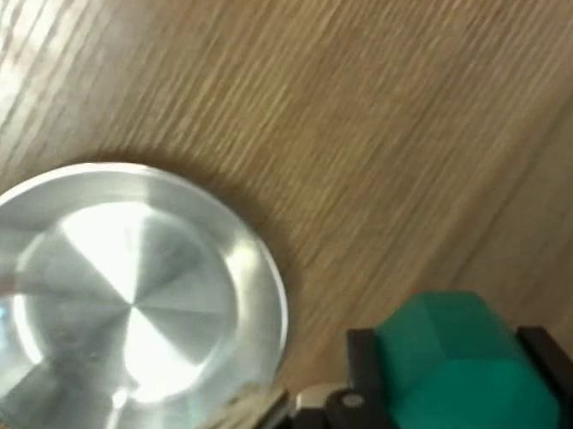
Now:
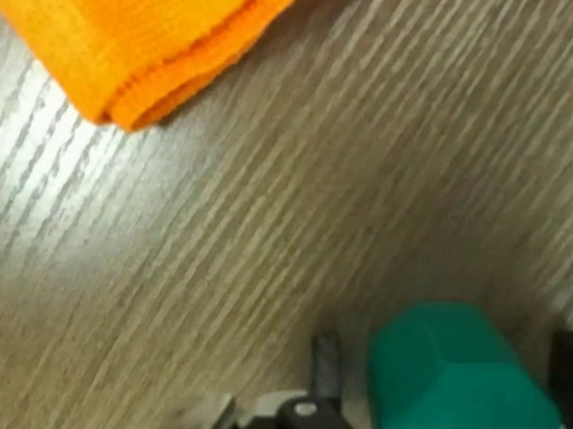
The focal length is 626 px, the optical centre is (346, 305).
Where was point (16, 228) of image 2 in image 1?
out of view
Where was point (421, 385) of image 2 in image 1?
moved
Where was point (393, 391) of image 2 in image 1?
moved
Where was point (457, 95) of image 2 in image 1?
out of view
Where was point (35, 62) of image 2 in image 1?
out of view
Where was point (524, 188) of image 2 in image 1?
out of view
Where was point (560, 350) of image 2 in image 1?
on the gripper
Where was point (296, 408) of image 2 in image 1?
on the gripper
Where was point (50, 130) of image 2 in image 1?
out of view
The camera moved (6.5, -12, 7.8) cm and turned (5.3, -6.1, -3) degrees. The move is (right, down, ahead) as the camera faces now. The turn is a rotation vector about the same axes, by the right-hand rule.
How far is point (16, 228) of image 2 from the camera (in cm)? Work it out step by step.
Match in image 1: out of view, so can't triangulate
Depth by eye ≈ 16.1 cm
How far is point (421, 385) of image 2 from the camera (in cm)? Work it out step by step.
Match in image 1: it moved, so can't triangulate
Depth by eye ≈ 13.7 cm
